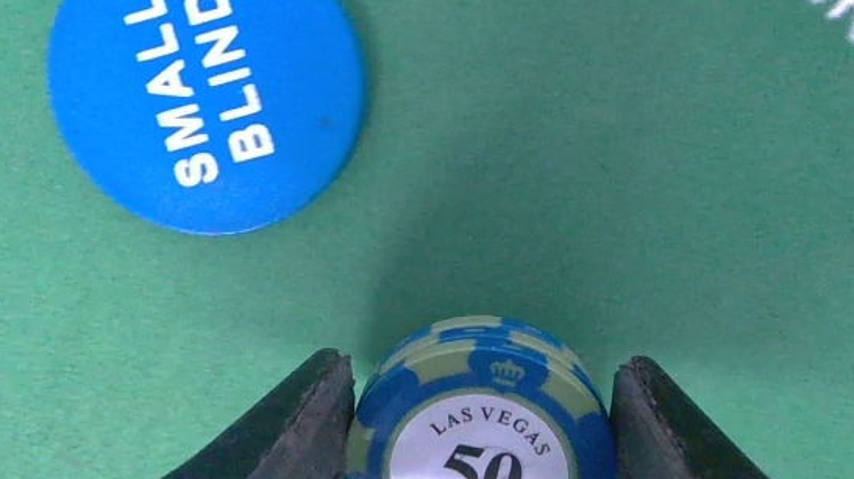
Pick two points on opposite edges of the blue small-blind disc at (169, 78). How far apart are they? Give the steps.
Physical size ≈ 4.9 cm
Opposite edges: (49, 78), (364, 78)
Apparent size = 364 − 49 = 315 px
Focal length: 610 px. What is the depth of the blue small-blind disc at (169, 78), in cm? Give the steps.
Distance from the camera = focal length × physical size ÷ apparent size = 610 × 4.9 ÷ 315 = 9.5 cm
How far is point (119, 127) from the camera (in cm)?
9.5
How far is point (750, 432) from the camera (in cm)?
10.9
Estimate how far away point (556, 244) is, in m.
0.10
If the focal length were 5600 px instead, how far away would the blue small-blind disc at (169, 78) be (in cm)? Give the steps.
Distance from the camera = focal length × physical size ÷ apparent size = 5600 × 4.9 ÷ 315 = 87.1 cm
